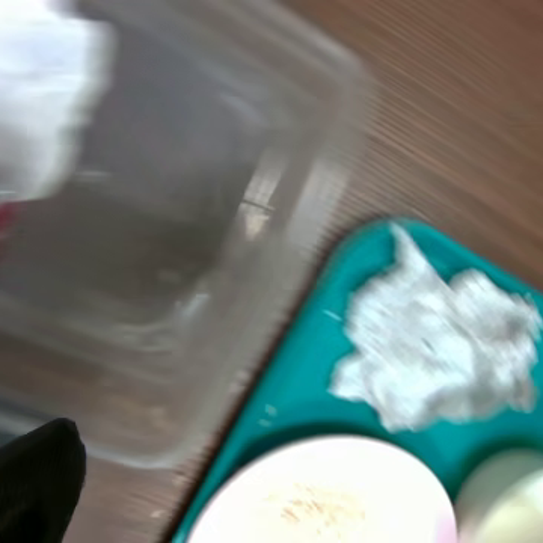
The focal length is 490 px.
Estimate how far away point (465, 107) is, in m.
0.312
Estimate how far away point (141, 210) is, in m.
0.274
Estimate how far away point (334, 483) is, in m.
0.327
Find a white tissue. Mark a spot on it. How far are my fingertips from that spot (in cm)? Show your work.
Where the fingertips would meet: at (313, 446), depth ~ 9.5 cm
White tissue: at (439, 364), depth ~ 32.1 cm
Forward = object depth - fingertip depth = 32.1 - 9.5 = 22.6 cm
Right of the fingertips ~ 8.0 cm
Down from the fingertips ~ 2.6 cm
Distance = sqrt(forward**2 + right**2 + down**2) = sqrt(22.6**2 + 8.0**2 + 2.6**2) = 24.1 cm
